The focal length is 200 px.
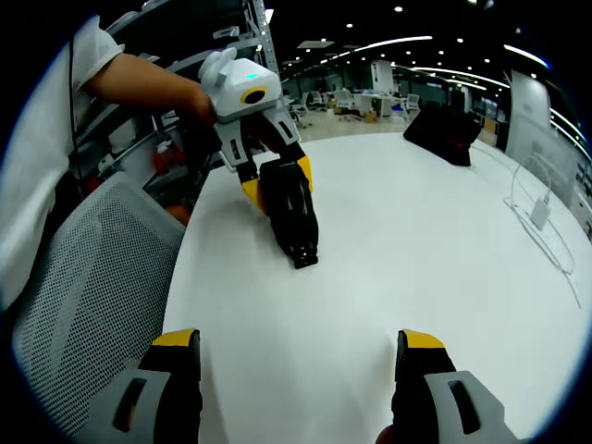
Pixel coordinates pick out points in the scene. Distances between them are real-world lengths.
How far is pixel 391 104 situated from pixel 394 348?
4.44 m

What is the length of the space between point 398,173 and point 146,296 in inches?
16.96

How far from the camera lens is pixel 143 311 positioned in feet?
0.57

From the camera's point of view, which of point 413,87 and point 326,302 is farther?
point 413,87

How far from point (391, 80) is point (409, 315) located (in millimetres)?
6001

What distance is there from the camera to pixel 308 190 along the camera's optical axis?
199 mm

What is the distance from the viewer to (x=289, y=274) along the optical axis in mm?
186

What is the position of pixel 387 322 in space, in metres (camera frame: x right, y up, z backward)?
(0.071, -0.070, -0.134)

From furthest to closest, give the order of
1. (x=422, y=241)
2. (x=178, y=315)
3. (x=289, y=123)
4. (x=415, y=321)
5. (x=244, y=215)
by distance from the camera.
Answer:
(x=244, y=215)
(x=289, y=123)
(x=422, y=241)
(x=178, y=315)
(x=415, y=321)

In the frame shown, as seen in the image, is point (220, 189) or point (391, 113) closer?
point (220, 189)

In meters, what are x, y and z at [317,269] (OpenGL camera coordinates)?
(0.018, -0.034, -0.186)

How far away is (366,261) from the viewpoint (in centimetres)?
18.3

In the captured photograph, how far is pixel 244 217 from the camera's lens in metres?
0.27

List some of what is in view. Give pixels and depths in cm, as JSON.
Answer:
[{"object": "tape measure", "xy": [293, 222], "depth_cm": 19.1}]

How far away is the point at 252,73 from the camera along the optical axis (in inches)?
5.65

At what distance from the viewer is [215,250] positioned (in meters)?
0.23

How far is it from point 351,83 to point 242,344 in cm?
628.0

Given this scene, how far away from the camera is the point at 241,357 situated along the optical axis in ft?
0.42
